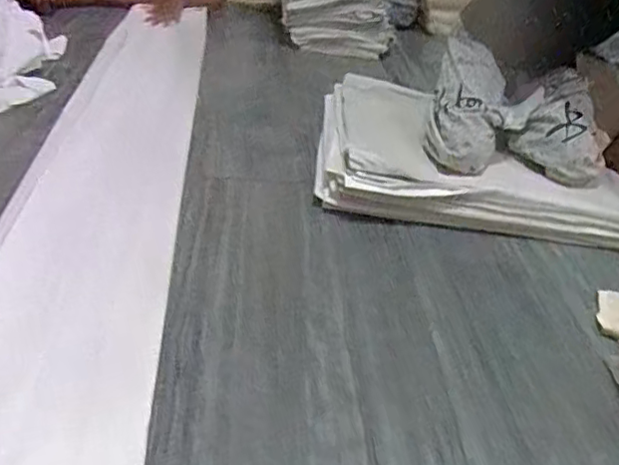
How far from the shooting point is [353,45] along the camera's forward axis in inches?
86.03

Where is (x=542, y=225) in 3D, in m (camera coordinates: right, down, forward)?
(0.499, -0.016, 1.278)

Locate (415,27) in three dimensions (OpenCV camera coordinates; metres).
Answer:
(0.434, -0.841, 2.475)

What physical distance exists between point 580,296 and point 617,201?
347mm

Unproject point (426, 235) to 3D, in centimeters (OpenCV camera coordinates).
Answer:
(23.9, 0.7, 123.1)

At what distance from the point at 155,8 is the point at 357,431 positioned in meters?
1.863

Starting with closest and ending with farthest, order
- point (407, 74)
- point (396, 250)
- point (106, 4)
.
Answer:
1. point (396, 250)
2. point (106, 4)
3. point (407, 74)

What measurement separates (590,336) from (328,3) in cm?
155.3

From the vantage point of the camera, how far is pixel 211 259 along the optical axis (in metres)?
1.073

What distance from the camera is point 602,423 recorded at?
0.839 meters

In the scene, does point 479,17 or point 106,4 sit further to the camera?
point 106,4

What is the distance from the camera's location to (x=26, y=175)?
1.207 meters

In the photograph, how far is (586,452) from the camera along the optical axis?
0.791 meters

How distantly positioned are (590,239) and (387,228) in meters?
0.442

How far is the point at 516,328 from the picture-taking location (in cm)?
101.0

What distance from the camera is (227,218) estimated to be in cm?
116.7

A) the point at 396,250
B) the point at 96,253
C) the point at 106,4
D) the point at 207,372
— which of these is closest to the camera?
the point at 207,372

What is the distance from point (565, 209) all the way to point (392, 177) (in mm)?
400

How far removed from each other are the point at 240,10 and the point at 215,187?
1.411m

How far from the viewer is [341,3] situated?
7.045 ft

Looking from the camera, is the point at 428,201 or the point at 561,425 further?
the point at 428,201

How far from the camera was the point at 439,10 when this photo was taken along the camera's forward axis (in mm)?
2486

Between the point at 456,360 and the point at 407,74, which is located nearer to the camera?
the point at 456,360
